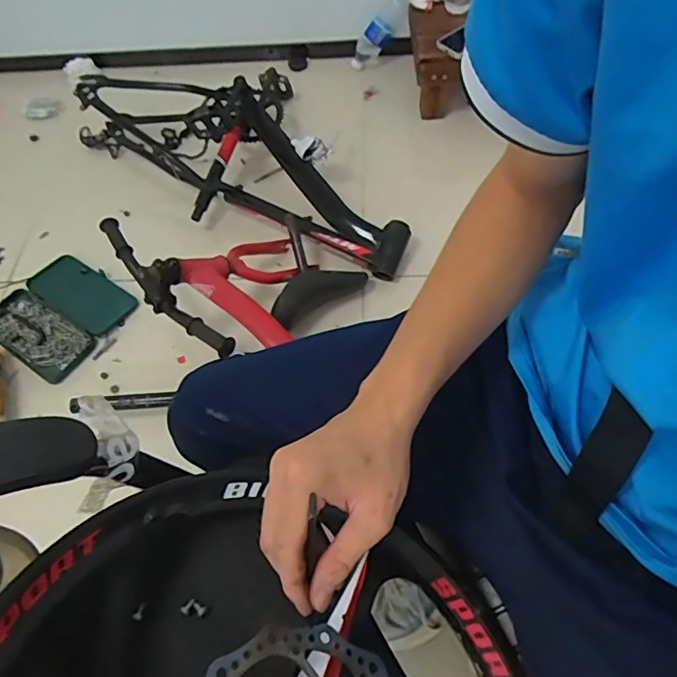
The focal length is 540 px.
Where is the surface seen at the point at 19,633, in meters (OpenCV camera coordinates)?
(-0.197, 0.182, 0.337)

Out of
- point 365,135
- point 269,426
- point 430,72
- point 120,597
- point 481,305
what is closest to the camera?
point 481,305

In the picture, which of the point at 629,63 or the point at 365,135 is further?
the point at 365,135

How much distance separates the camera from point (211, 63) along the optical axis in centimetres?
158.8

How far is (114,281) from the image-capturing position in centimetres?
119.5

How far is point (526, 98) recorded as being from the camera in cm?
29.8

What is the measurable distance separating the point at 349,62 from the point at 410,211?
1.827 feet

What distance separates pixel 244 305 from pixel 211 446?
20.44 inches

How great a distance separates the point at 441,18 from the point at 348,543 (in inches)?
53.29

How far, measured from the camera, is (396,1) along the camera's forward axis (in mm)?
1409

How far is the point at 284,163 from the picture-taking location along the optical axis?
133.0cm

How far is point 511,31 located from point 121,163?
1330mm

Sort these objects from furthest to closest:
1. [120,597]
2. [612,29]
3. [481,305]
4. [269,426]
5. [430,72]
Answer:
[430,72], [269,426], [120,597], [481,305], [612,29]

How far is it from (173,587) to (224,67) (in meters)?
1.576

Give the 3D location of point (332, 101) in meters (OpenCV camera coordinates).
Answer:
(-0.018, -0.663, 1.493)

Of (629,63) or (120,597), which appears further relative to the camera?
(120,597)

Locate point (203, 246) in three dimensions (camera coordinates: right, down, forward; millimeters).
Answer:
(-325, -224, 1298)

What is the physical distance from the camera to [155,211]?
1457 mm

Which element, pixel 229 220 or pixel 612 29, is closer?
pixel 612 29

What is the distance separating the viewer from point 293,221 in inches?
44.03

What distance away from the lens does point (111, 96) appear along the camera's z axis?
1245mm

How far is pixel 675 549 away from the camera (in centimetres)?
36.3

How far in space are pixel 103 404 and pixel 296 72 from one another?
54.72 inches
